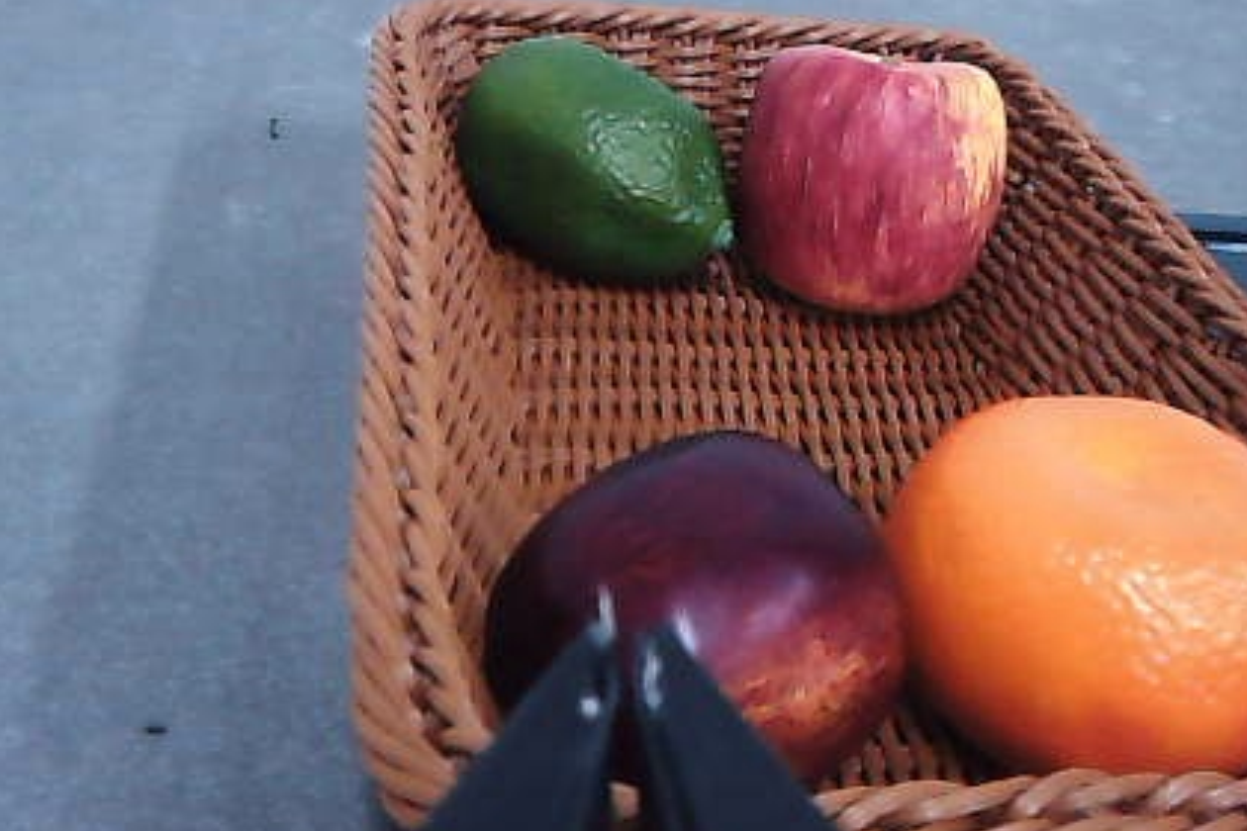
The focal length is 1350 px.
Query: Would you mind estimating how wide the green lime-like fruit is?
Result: 7.9 centimetres
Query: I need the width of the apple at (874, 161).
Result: 6.6 centimetres
